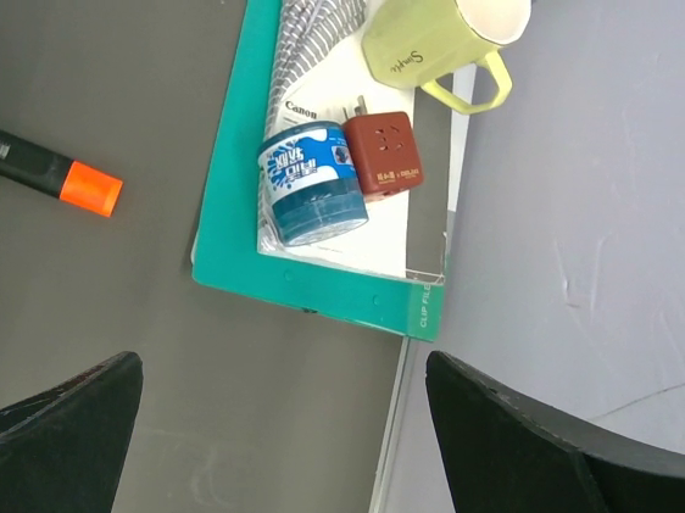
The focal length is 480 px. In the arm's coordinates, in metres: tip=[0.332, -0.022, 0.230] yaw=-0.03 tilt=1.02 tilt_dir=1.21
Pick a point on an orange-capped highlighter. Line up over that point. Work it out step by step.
Orange-capped highlighter: pixel (27, 163)
Spot straight below the gripper: (144, 341)
Offset right in the picture ≈ -0.077 m
Offset up in the picture ≈ 0.111 m
Picture right, in the arm's axes = (cos(yaw), sin(yaw)) = (cos(-0.03), sin(-0.03)) = (1.000, -0.030)
Picture up, in the arm's axes = (-sin(yaw), cos(yaw)) = (0.030, 1.000)
Move = offset right × picture right + offset up × picture up = -0.077 × (1.000, -0.030) + 0.111 × (0.030, 1.000) = (-0.074, 0.113) m
Goal = tip + move = (0.332, -0.022) + (-0.074, 0.113) = (0.258, 0.091) m
Length of the move = √((-0.074)² + 0.113²) = 0.135 m
Lined up before the move (within 0.02 m)? 0.135 ≥ 0.02, so no
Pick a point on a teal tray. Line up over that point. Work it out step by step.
Teal tray: pixel (306, 288)
Spot straight below the gripper: (144, 341)
Offset right in the picture ≈ 0.120 m
Offset up in the picture ≈ 0.043 m
Picture right, in the arm's axes = (cos(yaw), sin(yaw)) = (cos(-0.03), sin(-0.03)) = (1.000, -0.030)
Picture up, in the arm's axes = (-sin(yaw), cos(yaw)) = (0.030, 1.000)
Move = offset right × picture right + offset up × picture up = 0.120 × (1.000, -0.030) + 0.043 × (0.030, 1.000) = (0.121, 0.039) m
Goal = tip + move = (0.332, -0.022) + (0.121, 0.039) = (0.453, 0.017) m
Length of the move = √(0.121² + 0.039²) = 0.127 m
Lined up before the move (within 0.02 m)? 0.127 ≥ 0.02, so no
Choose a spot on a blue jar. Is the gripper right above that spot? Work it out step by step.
Blue jar: pixel (313, 183)
Spot straight below the gripper: (144, 341)
Offset right in the picture ≈ 0.089 m
Offset up in the picture ≈ 0.106 m
Picture right, in the arm's axes = (cos(yaw), sin(yaw)) = (cos(-0.03), sin(-0.03)) = (1.000, -0.030)
Picture up, in the arm's axes = (-sin(yaw), cos(yaw)) = (0.030, 1.000)
Move = offset right × picture right + offset up × picture up = 0.089 × (1.000, -0.030) + 0.106 × (0.030, 1.000) = (0.092, 0.103) m
Goal = tip + move = (0.332, -0.022) + (0.092, 0.103) = (0.424, 0.081) m
Length of the move = √(0.092² + 0.103²) = 0.138 m
Lined up (within 0.02 m)? 0.138 ≥ 0.02, so no
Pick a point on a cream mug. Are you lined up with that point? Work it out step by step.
Cream mug: pixel (440, 42)
Spot straight below the gripper: (144, 341)
Offset right in the picture ≈ 0.180 m
Offset up in the picture ≈ 0.217 m
Picture right, in the arm's axes = (cos(yaw), sin(yaw)) = (cos(-0.03), sin(-0.03)) = (1.000, -0.030)
Picture up, in the arm's axes = (-sin(yaw), cos(yaw)) = (0.030, 1.000)
Move = offset right × picture right + offset up × picture up = 0.180 × (1.000, -0.030) + 0.217 × (0.030, 1.000) = (0.187, 0.212) m
Goal = tip + move = (0.332, -0.022) + (0.187, 0.212) = (0.519, 0.190) m
Length of the move = √(0.187² + 0.212²) = 0.283 m
Lined up (within 0.02 m)? 0.283 ≥ 0.02, so no
